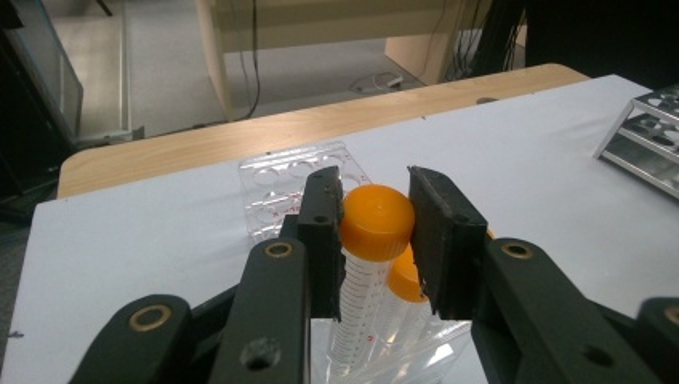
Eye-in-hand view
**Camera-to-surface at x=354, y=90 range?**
~76.7 inches

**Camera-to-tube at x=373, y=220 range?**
~4.0 inches

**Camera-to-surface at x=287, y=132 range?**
~17.0 inches

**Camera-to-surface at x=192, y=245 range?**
~10.7 inches

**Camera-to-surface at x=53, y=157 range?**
~47.2 inches

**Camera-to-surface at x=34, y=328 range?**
~8.5 inches

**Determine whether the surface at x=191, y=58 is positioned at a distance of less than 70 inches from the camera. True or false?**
False

